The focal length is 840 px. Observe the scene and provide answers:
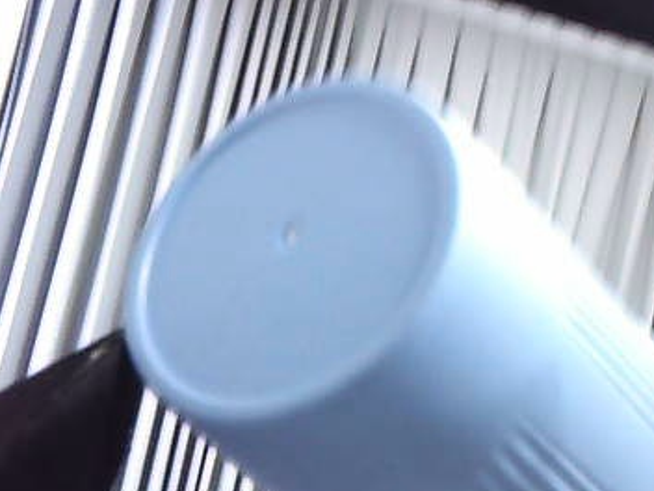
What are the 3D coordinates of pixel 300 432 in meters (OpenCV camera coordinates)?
(-0.003, 0.023, 0.106)

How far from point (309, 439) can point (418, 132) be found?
1.66 inches

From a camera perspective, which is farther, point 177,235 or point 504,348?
point 177,235

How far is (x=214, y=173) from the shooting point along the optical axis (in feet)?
0.42

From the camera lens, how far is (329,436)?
0.347ft

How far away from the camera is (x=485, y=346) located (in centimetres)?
10.5

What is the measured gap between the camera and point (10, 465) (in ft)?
0.34

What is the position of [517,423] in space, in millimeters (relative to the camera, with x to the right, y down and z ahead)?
(24, 23, 107)

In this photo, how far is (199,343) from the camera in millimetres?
115

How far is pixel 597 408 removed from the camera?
0.12 m

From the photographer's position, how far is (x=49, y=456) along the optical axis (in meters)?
0.11

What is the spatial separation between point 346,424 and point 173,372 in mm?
24

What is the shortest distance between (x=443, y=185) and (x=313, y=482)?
0.04 meters

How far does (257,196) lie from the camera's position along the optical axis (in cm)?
12.3

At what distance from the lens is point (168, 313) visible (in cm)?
12.0

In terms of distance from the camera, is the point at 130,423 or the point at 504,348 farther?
the point at 130,423

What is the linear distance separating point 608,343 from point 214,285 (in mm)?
57

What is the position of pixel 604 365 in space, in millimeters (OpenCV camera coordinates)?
(39, 17, 118)

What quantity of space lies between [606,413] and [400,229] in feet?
0.13

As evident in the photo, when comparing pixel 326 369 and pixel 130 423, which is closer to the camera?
pixel 326 369

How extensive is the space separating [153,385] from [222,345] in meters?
0.01
